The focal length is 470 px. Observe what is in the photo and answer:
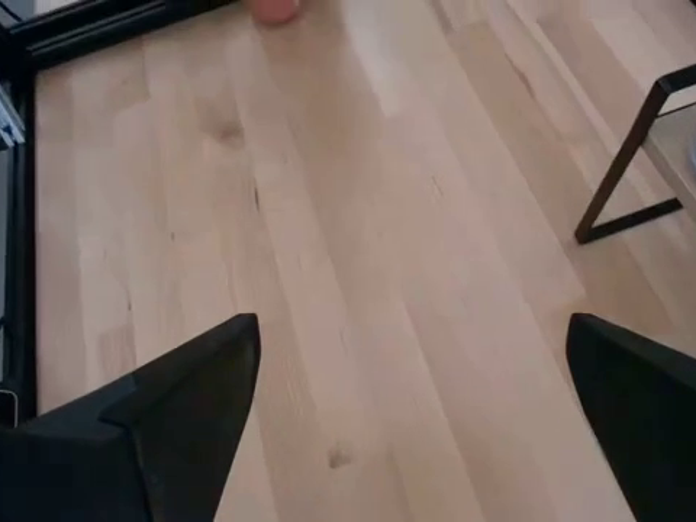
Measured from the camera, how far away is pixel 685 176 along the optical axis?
237 millimetres

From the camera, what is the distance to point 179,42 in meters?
0.579

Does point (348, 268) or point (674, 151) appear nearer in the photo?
point (674, 151)

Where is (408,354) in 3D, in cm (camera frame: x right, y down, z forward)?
(4.9, 7.5, 37.6)

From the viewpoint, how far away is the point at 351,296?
15.92 inches

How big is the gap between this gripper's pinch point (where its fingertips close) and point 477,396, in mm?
271

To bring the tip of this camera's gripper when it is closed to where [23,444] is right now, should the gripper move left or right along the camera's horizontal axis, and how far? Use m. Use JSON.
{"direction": "left", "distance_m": 0.047}

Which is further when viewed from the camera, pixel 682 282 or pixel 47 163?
pixel 47 163

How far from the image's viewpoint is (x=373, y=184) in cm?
44.4

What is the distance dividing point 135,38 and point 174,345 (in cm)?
40.9

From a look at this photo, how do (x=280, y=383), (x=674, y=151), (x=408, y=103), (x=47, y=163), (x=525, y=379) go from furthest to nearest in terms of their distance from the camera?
1. (x=47, y=163)
2. (x=408, y=103)
3. (x=280, y=383)
4. (x=525, y=379)
5. (x=674, y=151)

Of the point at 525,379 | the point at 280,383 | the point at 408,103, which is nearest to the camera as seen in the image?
the point at 525,379

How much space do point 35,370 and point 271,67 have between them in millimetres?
384

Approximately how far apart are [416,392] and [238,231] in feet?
0.728

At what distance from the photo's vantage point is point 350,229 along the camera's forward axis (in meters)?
0.430

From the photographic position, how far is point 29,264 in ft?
1.602

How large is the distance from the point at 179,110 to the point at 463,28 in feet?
1.062

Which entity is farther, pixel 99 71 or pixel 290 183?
pixel 99 71

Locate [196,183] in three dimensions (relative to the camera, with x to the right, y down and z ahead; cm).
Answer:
(-15.2, -7.8, 48.6)

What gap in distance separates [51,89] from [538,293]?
0.605 meters

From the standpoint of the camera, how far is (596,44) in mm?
459

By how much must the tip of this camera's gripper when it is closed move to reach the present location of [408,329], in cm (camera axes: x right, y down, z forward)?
(3.3, 3.8, 27.5)

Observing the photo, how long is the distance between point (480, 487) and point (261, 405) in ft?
0.582

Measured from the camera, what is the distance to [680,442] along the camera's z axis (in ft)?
0.234

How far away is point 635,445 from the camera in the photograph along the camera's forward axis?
82 mm

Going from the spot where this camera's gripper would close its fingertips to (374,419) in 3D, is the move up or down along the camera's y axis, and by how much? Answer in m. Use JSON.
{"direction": "down", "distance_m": 0.103}

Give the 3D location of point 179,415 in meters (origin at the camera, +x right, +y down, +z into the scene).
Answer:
(-0.025, 0.023, 0.071)
